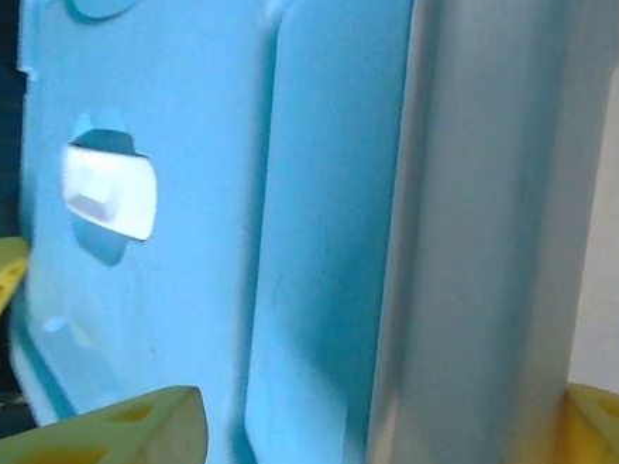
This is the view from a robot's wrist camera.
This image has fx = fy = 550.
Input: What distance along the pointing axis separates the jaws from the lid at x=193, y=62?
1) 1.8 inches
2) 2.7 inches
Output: 2
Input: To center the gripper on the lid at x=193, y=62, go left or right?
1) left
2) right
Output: 1
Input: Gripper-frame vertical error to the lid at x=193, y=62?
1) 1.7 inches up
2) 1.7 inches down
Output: 1
